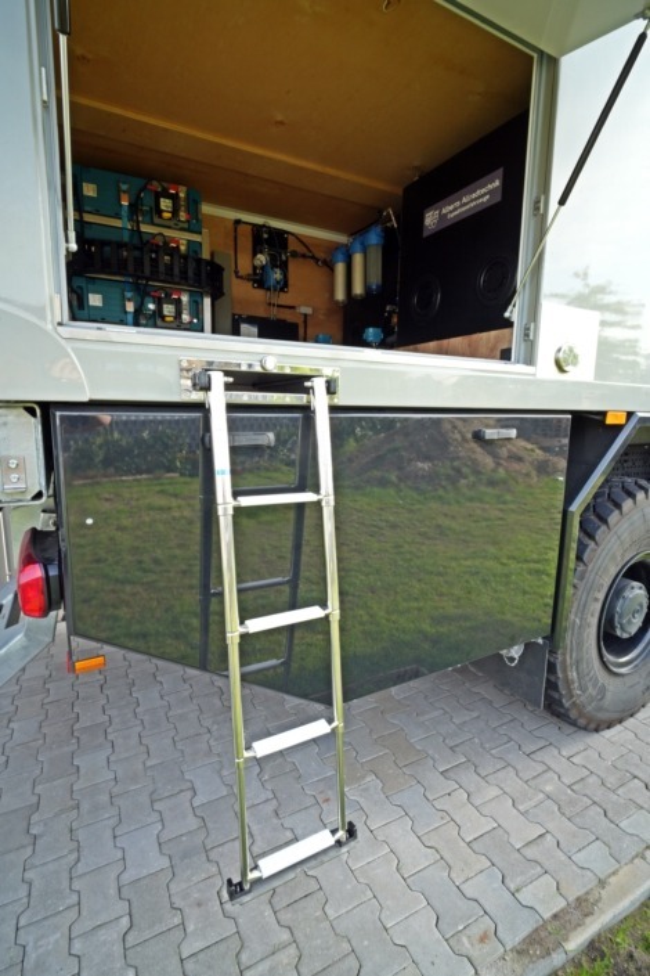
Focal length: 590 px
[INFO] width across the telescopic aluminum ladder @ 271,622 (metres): 0.3
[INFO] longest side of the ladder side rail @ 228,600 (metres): 1.2
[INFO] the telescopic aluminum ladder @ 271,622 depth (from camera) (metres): 1.5
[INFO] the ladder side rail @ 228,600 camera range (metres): 1.4
